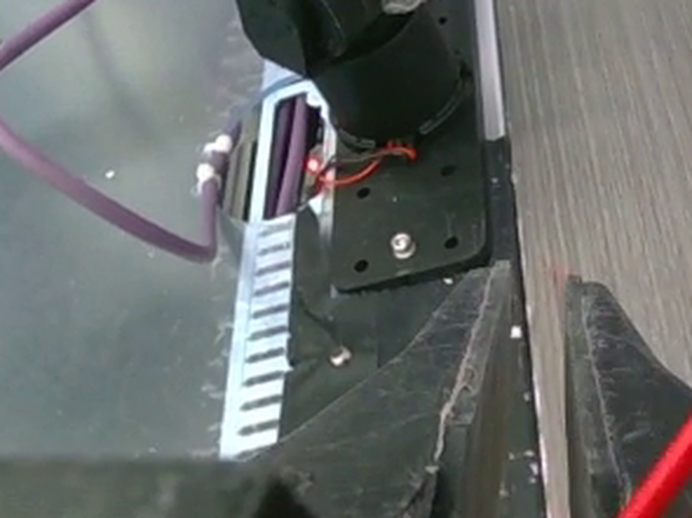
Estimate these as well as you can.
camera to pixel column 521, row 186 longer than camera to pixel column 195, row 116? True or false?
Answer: false
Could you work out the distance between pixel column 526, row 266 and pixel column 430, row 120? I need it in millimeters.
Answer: 86
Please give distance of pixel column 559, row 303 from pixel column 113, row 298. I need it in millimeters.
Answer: 215
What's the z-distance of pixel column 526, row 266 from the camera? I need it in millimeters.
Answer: 409
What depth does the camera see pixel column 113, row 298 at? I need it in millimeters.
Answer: 499
